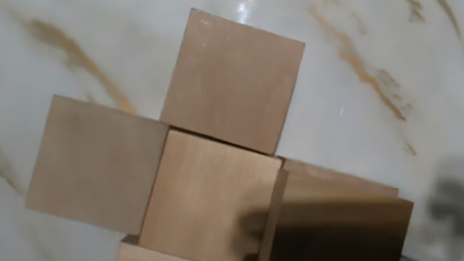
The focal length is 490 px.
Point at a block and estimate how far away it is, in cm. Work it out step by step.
Location: (237, 64)
Endpoints: (176, 65), (290, 99)
Size in pixels = sqrt((290 - 176)^2 + (99 - 65)^2) = 119 px
Physical size: about 5.8 cm
Depth = focal length * physical size / size in pixels = 490 * 5.8 / 119 = 23.9 cm
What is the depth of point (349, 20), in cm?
29.8
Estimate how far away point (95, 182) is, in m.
0.242
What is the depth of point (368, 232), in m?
0.188
